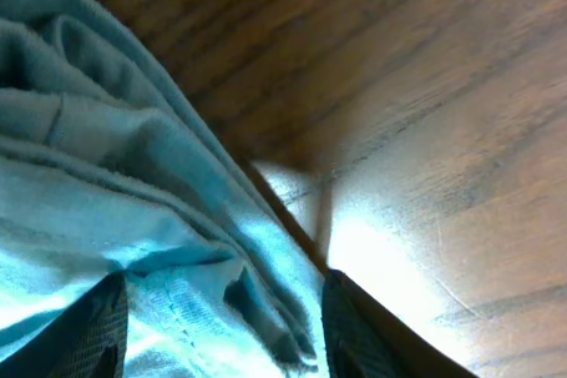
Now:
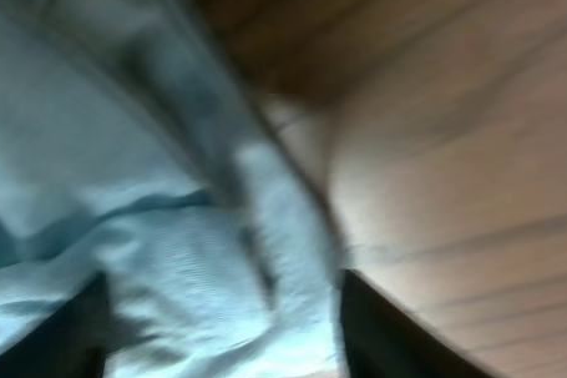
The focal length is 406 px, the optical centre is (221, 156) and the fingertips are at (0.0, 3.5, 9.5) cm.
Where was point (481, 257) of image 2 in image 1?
[498, 322]
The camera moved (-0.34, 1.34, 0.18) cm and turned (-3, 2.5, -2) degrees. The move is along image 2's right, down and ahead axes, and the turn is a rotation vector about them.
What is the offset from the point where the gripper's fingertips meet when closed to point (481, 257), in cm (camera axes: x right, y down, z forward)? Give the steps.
Match in image 1: (498, 322)
Lens distortion: small
Without the rotation = (498, 322) rotated by (3, -2.5, 2) degrees = (462, 302)
Disparity in y = 302 - 257 = 45 px
Pixels from centre = 302 - 156 = 146 px
Depth = (focal length * move down - pixels from centre * move ahead) / disparity = (406 * 1.34 - 146 * 0.18) / 45 = (544.04 - 26.28) / 45 = 517.76 / 45 = 11.5 cm
Right of the camera = (x - centre x) * depth / focal length = (481 - 221) * 11.5 / 406 = 7.4 cm
Down from the camera = (y - centre y) * depth / focal length = (257 - 156) * 11.5 / 406 = 2.9 cm
From the fingertips = (right, down, depth) - fingertips = (7.4, 2.9, 11.5) - (0.0, 3.5, 9.5) = (7.4, -0.6, 2.0) cm
If I closed now, would that point be between the fingertips? no
